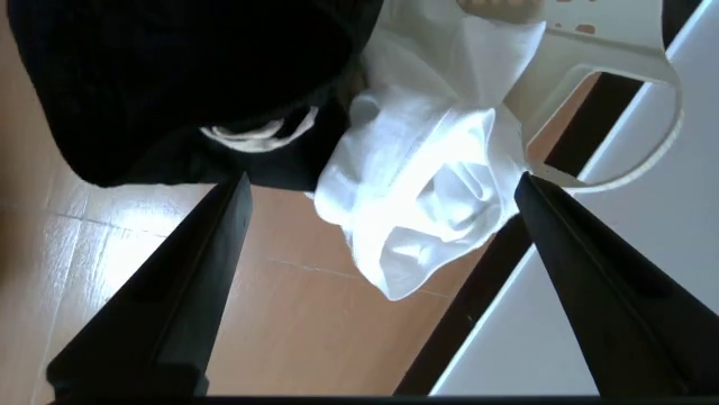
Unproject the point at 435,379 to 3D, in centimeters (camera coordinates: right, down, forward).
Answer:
(20.2, 45.4, 93.9)

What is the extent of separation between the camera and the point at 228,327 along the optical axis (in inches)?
28.40

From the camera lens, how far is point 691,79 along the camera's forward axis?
0.653 m

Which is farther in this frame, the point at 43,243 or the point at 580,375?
the point at 580,375

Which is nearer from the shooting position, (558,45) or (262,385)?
(558,45)

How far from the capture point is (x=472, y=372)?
2.889 ft

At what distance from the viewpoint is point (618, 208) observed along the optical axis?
704 millimetres

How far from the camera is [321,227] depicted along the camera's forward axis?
2.295ft

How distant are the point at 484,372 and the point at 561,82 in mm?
708

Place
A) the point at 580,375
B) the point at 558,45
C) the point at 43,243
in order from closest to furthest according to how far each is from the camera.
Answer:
the point at 558,45
the point at 43,243
the point at 580,375

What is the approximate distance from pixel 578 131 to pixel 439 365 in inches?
25.82

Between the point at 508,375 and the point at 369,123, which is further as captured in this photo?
the point at 508,375

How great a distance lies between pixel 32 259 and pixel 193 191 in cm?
25.7

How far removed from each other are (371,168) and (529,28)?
10.74 inches

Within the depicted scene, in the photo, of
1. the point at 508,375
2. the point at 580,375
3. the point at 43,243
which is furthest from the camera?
the point at 508,375

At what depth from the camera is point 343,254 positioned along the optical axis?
744 mm

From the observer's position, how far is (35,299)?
0.577 metres

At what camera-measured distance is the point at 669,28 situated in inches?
27.45

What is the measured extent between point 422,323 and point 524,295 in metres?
0.253

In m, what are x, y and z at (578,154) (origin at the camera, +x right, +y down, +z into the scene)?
(0.488, -0.108, 0.802)

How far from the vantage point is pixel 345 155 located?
0.933ft

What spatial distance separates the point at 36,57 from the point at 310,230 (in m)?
0.502

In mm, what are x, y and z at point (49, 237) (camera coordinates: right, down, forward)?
(-467, 52, 549)
